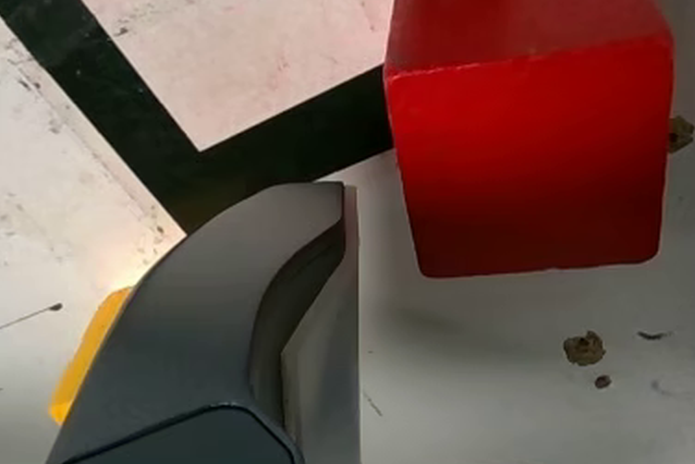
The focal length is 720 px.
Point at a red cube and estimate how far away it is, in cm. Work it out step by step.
Position in the image: (531, 106)
Opposite edges: (391, 125), (671, 100)
Size in pixels = √((671 − 391)² + (125 − 100)²) = 281 px
Physical size ≈ 3.9 cm
Distance = focal length × physical size ÷ size in pixels = 720 × 3.9 ÷ 281 = 10.0 cm
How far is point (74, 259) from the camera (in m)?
0.191
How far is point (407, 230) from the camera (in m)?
0.171
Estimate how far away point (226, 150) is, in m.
0.162
